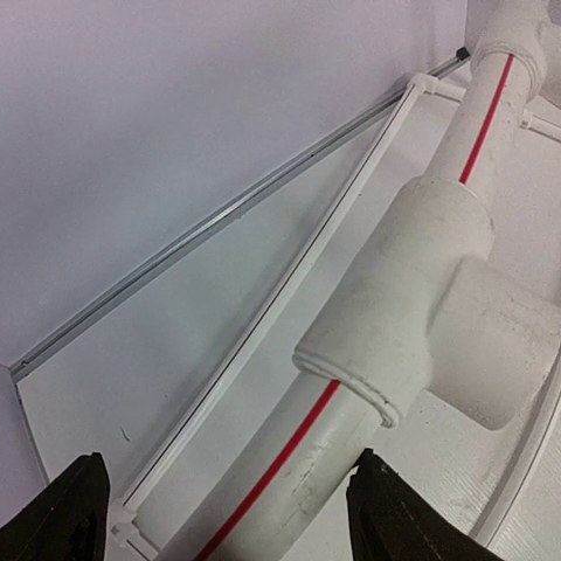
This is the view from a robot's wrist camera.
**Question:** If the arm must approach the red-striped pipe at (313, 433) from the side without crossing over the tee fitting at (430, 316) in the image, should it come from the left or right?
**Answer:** Left.

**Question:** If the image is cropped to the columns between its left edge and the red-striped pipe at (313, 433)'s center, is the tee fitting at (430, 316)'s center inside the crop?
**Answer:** No.

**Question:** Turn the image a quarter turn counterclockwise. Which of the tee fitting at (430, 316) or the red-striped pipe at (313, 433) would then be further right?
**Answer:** The red-striped pipe.

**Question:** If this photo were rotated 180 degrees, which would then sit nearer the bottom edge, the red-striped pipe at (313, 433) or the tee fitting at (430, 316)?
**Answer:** The tee fitting.

